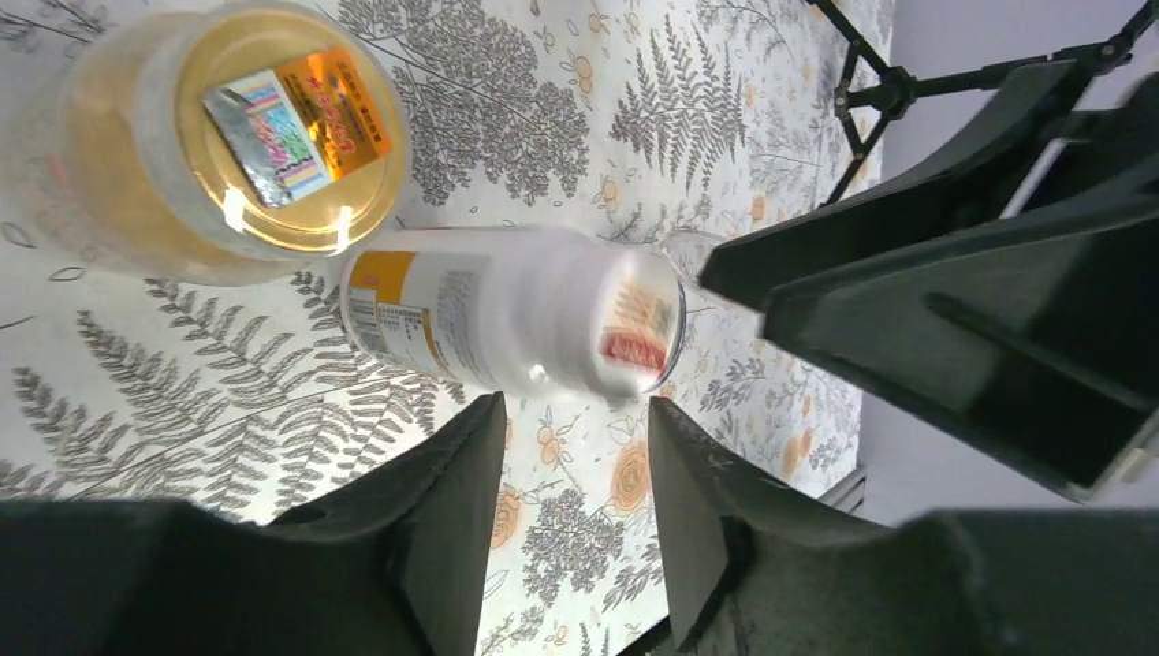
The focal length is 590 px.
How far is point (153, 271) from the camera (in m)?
0.118
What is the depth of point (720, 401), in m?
0.424
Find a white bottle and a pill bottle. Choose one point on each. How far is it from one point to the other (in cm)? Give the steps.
White bottle: pixel (521, 310), depth ~ 14.7 cm
Pill bottle: pixel (207, 153), depth ~ 8.3 cm
Offset across the image ~ 4.3 cm
Depth offset = 14.7 - 8.3 = 6.4 cm
Distance = sqrt(offset across the image**2 + depth offset**2) = sqrt(4.3**2 + 6.4**2) = 7.7 cm
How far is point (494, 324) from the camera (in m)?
0.149
